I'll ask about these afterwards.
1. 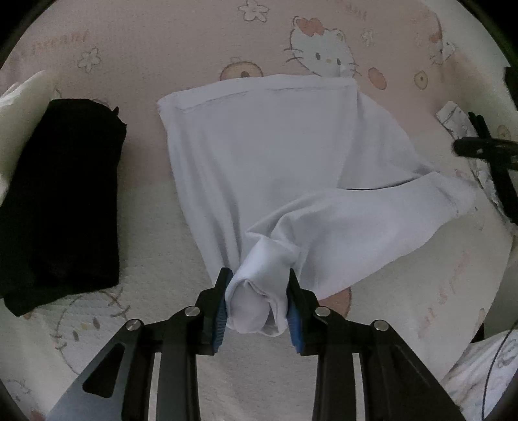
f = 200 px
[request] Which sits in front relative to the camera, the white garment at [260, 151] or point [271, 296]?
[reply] Point [271, 296]
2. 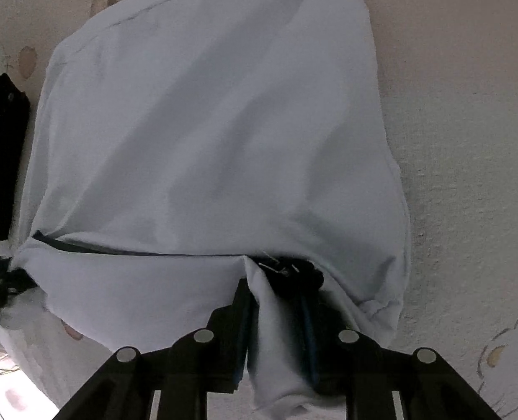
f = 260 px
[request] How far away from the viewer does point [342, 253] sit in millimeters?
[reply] About 104 mm
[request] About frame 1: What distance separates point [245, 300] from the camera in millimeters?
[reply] About 111 mm
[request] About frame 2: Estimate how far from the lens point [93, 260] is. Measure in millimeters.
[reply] About 144 mm
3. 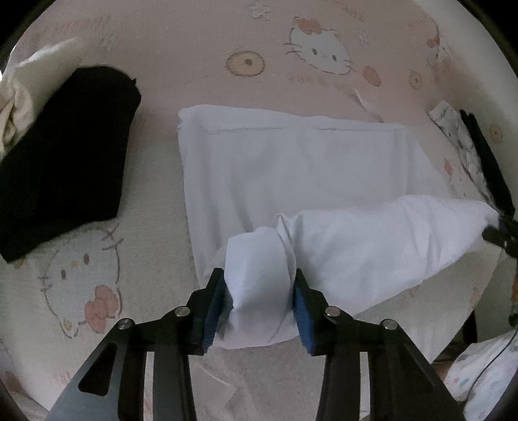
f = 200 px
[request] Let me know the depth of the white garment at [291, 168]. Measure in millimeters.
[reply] About 228 mm
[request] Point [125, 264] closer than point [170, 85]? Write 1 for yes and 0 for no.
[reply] 1
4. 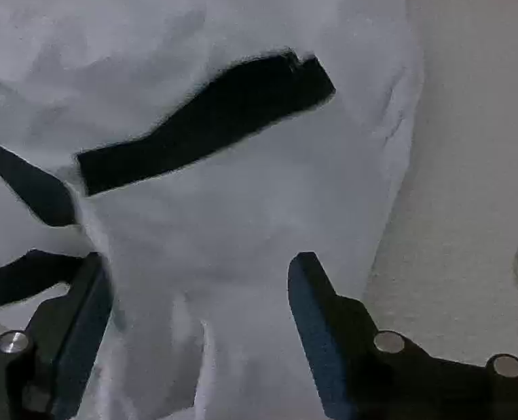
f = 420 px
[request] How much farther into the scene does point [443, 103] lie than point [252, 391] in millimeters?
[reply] About 36 mm
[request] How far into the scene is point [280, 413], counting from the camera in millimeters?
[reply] About 138 mm
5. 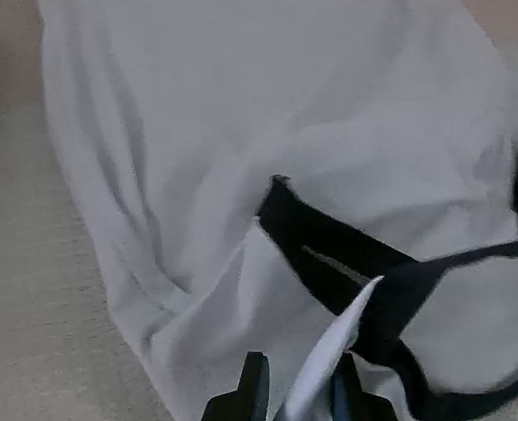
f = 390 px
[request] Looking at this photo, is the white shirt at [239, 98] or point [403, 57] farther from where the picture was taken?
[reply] Point [403, 57]
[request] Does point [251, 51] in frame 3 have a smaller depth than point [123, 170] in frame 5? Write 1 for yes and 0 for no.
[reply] 0
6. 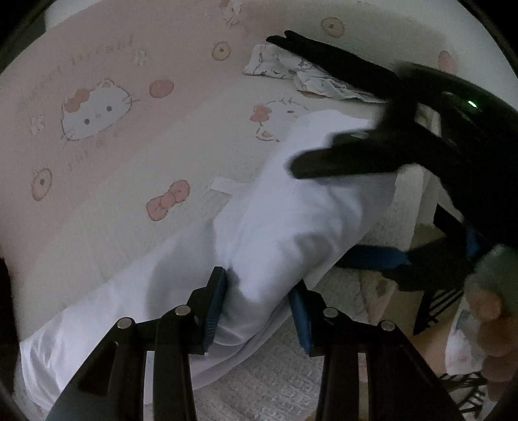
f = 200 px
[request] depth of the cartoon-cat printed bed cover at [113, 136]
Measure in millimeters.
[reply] About 282 mm
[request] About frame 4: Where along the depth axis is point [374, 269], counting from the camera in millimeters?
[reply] About 155 mm
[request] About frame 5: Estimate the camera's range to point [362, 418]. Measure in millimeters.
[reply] About 80 mm
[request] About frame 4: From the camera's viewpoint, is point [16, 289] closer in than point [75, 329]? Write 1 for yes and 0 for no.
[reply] 0
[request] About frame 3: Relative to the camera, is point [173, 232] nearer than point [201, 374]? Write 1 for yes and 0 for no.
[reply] 0
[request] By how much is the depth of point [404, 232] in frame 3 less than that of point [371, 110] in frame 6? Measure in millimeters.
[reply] 111 mm
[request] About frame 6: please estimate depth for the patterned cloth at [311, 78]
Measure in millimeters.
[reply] About 285 mm
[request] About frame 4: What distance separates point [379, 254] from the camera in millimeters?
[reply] About 157 mm
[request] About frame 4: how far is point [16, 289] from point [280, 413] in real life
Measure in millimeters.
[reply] About 104 mm
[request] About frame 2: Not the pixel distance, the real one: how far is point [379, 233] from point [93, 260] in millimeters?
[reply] About 168 mm
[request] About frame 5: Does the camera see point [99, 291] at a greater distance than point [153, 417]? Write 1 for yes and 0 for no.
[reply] 1
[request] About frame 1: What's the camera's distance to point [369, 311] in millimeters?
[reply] About 161 mm
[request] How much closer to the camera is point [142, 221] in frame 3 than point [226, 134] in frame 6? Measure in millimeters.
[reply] 47 mm
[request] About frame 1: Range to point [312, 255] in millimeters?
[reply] About 167 mm
